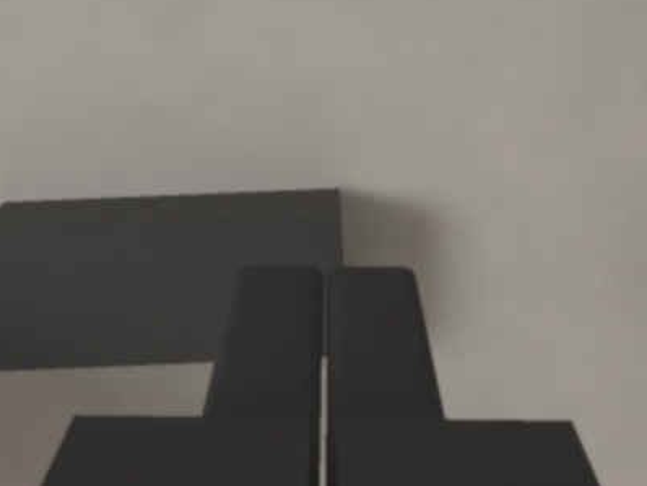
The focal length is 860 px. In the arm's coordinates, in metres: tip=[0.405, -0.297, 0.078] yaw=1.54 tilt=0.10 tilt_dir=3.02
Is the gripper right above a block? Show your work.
Block: pixel (135, 272)
Going straight down, the gripper lands at: (323, 185)
Error right in the image: about -0.043 m
Error up in the image: about -0.015 m
Image right, in the arm's axes = (cos(yaw), sin(yaw)) = (cos(1.54), sin(1.54)) = (0.031, 1.000)
Image up, in the arm's axes = (-sin(yaw), cos(yaw)) = (-1.000, 0.031)
Move = error right * image right + error up * image up = -0.043 * (0.031, 1.000) + (-0.015) * (-1.000, 0.031) = (0.014, -0.043) m
Goal = tip + move = (0.405, -0.297) + (0.014, -0.043) = (0.419, -0.340) m
Distance to move = sqrt(0.014^2 + (-0.043)^2) = 0.045 m
Lined up (within 0.02 m)? 0.045 >= 0.02, so no
